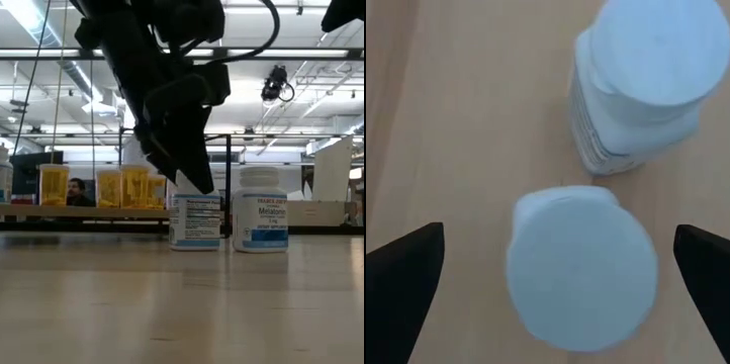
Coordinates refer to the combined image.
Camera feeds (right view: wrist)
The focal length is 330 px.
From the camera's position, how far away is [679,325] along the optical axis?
0.161 m

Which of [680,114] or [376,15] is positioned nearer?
[680,114]

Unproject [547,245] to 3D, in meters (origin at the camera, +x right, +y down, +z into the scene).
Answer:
(0.000, 0.016, 0.084)

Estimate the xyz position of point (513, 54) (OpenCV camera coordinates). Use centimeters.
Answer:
(-1.9, -7.0, 17.8)

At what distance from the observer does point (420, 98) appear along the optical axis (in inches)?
6.84

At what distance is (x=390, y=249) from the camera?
81 mm

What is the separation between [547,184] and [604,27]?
0.090 m

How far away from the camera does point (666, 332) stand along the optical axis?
0.160 m

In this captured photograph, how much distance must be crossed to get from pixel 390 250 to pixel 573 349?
0.052 m

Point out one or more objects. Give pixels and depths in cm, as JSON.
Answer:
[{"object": "white bottle", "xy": [582, 269], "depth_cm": 8.3}]

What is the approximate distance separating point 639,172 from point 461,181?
0.092 m

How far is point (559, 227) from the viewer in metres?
0.085

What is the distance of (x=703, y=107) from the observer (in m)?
0.176

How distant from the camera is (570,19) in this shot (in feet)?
0.596

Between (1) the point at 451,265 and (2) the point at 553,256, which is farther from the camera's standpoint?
(1) the point at 451,265

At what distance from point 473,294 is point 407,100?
108mm

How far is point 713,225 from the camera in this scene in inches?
6.62
